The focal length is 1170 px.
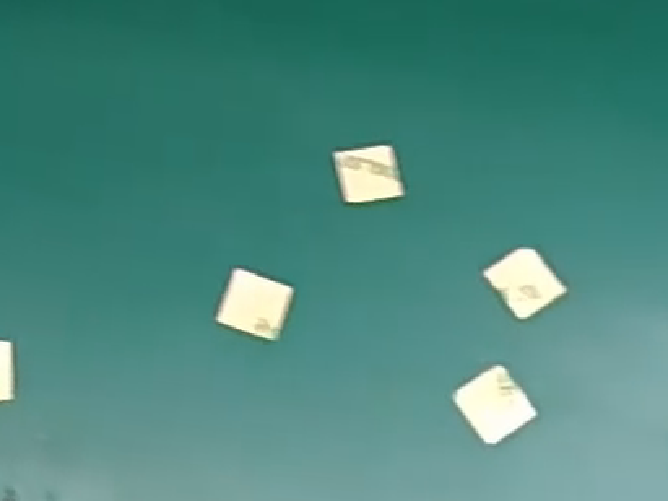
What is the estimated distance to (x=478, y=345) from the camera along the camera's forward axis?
31.7cm

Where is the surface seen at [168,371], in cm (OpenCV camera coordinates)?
(-4.3, 3.1, 30.1)

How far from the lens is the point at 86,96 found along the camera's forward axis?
12.85 inches

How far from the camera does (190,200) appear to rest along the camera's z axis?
0.319 m

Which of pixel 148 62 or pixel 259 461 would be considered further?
pixel 148 62

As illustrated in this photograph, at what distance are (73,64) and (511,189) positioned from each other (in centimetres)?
12.8

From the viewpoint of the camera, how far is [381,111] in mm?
339

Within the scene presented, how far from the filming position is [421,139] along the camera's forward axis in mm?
337

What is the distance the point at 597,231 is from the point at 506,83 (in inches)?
1.98

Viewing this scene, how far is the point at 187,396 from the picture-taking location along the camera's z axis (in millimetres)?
300

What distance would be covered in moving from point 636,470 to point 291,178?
115 millimetres

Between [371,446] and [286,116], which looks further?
[286,116]

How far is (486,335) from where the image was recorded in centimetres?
31.9

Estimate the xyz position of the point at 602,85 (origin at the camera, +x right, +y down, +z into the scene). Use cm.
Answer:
(7.6, -4.8, 35.1)

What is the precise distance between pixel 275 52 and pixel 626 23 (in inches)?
4.08

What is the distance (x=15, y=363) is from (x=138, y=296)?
0.120 feet

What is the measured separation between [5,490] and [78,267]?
0.061 metres

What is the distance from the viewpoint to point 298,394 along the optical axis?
305 millimetres

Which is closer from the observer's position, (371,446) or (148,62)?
(371,446)

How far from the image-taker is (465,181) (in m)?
0.334

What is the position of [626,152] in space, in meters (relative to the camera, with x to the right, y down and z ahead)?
(0.081, -0.028, 0.344)
